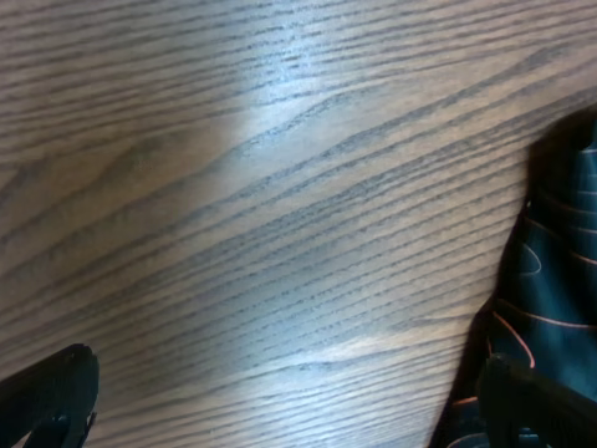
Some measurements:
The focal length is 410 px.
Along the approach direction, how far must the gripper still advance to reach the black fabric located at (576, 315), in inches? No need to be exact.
4 in
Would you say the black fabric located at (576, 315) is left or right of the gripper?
right
